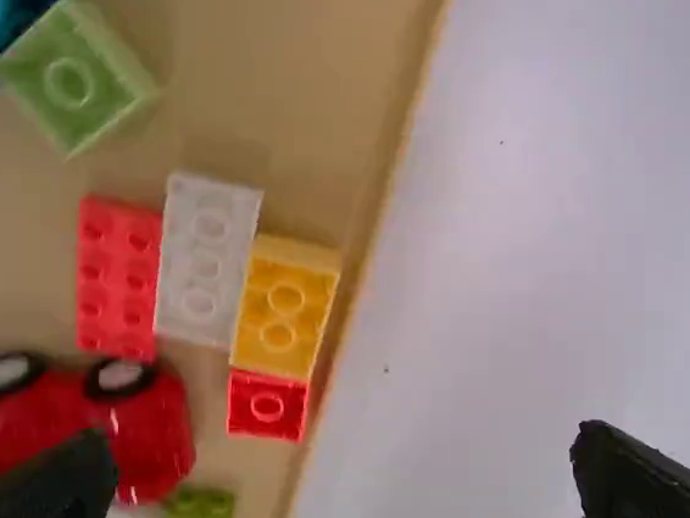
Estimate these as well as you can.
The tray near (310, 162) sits 6 in from the camera.
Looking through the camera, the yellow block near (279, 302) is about 6 in away.
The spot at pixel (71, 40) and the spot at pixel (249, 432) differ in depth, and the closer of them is the spot at pixel (71, 40).
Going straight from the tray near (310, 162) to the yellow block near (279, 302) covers 2 in.
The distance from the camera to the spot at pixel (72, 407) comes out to 7 in.
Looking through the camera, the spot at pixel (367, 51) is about 6 in away.
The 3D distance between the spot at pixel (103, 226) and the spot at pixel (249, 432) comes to 4 in.
